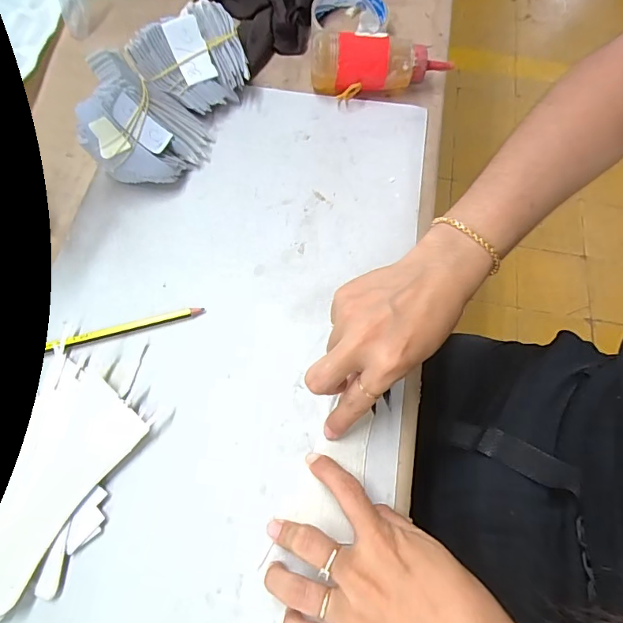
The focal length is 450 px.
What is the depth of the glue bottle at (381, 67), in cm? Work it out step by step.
Opposite edges: (310, 61), (452, 67)
True span ≈ 14.2 cm
Span in pixels = √((452 - 310)² + (67 - 61)²) = 142 px
Distance = focal length × true span / span in pixels = 450 × 14.2 / 142 = 45.0 cm
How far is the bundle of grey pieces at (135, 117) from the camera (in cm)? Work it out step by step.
Opposite edges: (88, 59), (207, 157)
True span ≈ 13.6 cm
Span in pixels = √((207 - 88)² + (157 - 59)²) = 154 px
Distance = focal length × true span / span in pixels = 450 × 13.6 / 154 = 39.7 cm
